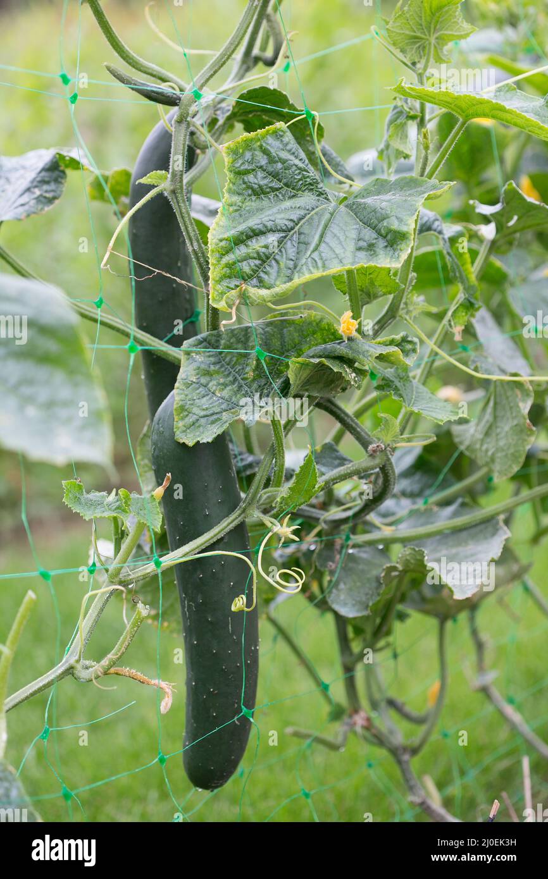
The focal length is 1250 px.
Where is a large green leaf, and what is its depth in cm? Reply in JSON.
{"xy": [301, 221], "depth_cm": 67.8}
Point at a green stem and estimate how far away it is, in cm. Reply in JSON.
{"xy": [184, 205], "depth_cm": 69.1}
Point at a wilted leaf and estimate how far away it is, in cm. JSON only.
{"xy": [498, 428], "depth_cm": 86.6}
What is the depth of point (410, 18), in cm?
72.2
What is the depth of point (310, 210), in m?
0.686
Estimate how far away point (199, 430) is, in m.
0.702
